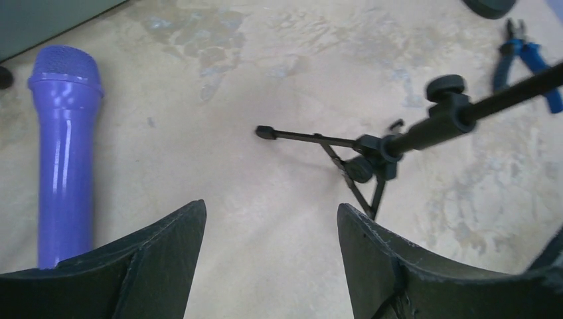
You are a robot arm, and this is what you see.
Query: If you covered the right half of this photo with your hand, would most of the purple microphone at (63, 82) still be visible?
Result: Yes.
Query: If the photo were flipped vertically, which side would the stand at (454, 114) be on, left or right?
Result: Right.
